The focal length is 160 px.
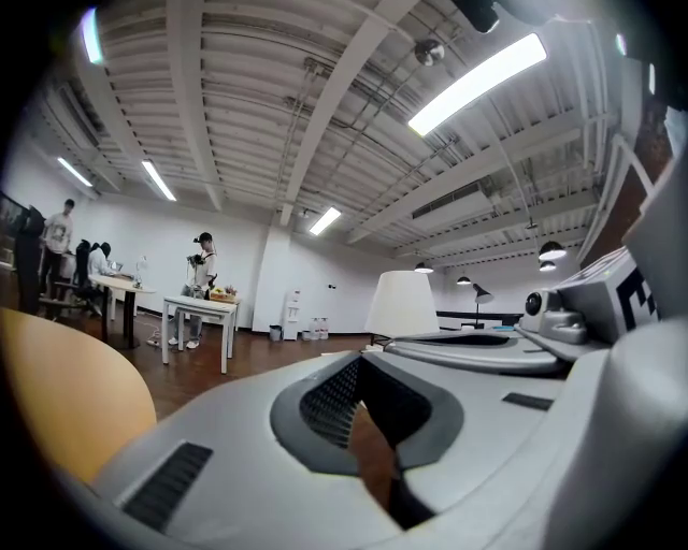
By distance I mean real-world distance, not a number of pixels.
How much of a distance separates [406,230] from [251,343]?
4.23m

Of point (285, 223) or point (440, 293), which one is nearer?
point (285, 223)

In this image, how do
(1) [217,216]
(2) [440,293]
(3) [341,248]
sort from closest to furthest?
(1) [217,216] → (3) [341,248] → (2) [440,293]

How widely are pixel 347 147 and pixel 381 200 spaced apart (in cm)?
126.9

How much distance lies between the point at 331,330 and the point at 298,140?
3.95 m

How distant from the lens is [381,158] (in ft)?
6.33

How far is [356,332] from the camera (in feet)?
14.28

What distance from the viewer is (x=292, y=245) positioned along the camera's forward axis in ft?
12.11

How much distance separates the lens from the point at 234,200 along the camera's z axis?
3.03 metres

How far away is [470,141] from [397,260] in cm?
419.6

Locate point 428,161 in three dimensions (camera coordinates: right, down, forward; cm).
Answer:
(99.9, -149.0, 185.4)

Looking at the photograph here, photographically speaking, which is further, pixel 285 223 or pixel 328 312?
pixel 328 312

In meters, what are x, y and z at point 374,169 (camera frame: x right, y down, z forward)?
(0.287, -1.495, 2.146)

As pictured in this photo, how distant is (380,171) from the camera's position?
217.9cm

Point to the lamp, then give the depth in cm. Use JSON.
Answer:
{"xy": [403, 304], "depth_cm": 37.8}

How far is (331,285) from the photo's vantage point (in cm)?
411.3

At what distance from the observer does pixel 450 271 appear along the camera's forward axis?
17.753 feet

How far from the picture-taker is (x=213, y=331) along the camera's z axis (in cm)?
245.1
